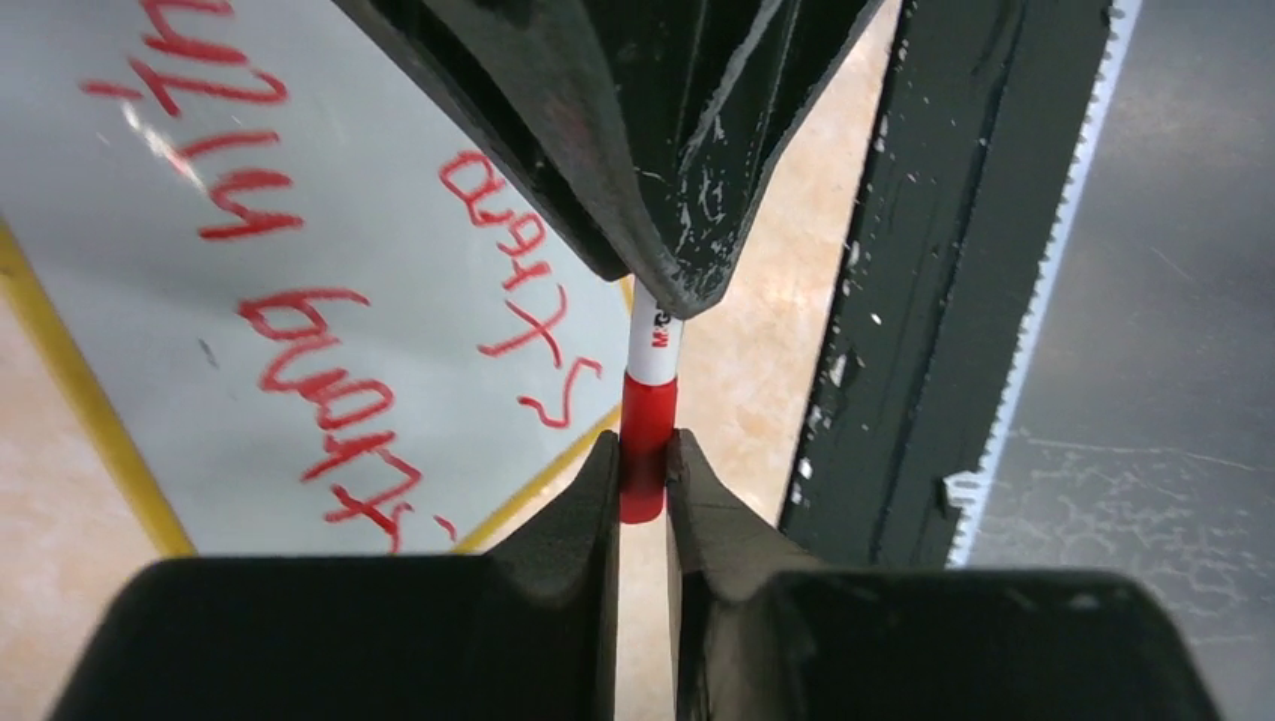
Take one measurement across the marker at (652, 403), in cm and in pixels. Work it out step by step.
True size ≈ 1.1 cm
Edges: (621, 401), (675, 406)
Apparent size = √((675 - 621)² + (406 - 401)²) = 54 px
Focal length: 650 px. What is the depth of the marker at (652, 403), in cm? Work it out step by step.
Depth = focal length · true size / apparent size = 650 · 1.1 / 54 = 13.2 cm
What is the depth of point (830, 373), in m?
0.37
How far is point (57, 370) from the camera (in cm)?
13.9
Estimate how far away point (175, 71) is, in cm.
15.9
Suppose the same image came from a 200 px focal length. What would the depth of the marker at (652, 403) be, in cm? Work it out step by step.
Depth = focal length · true size / apparent size = 200 · 1.1 / 54 = 4.1 cm
